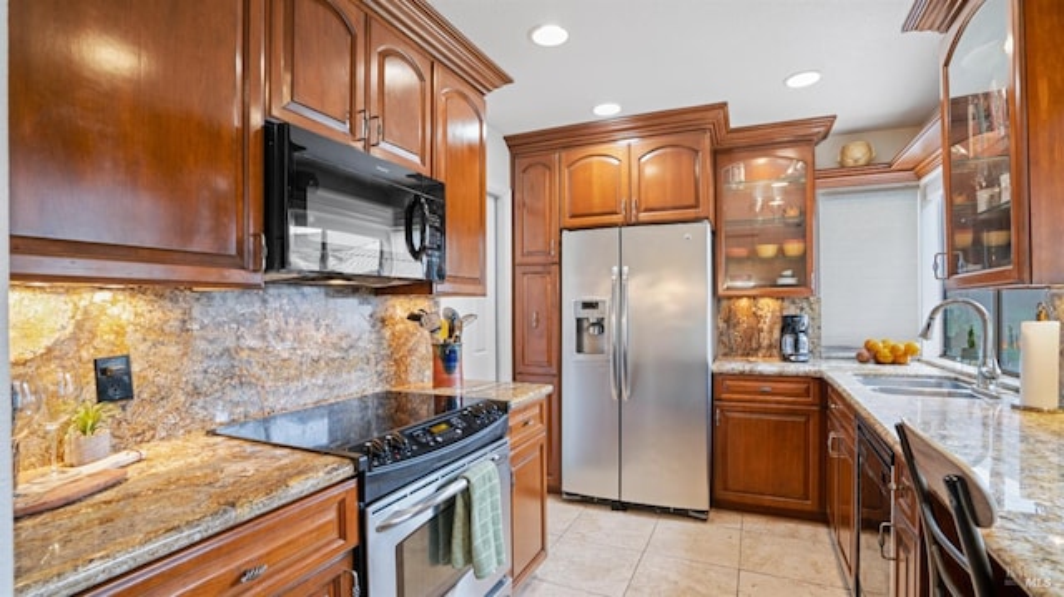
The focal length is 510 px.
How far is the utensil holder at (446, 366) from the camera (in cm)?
229.3
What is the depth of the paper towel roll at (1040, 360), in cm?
173.3
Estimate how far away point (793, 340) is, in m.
3.303
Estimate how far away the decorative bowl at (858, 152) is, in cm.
339.7
